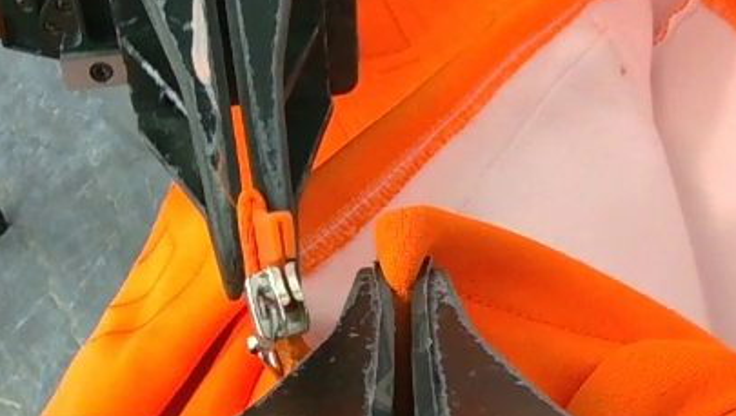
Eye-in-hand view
**I need to know if pixel column 213, row 266 is closer than 8 in to the camera.**
no

**What depth would a depth sensor at the camera report for pixel column 224, row 257?**
6.1 in

**Which is closest to the camera between pixel column 731, row 169 and pixel column 182, row 158?**
pixel column 182, row 158

**How far away from the viewer does pixel column 258, row 84 sit?**
6.2 in

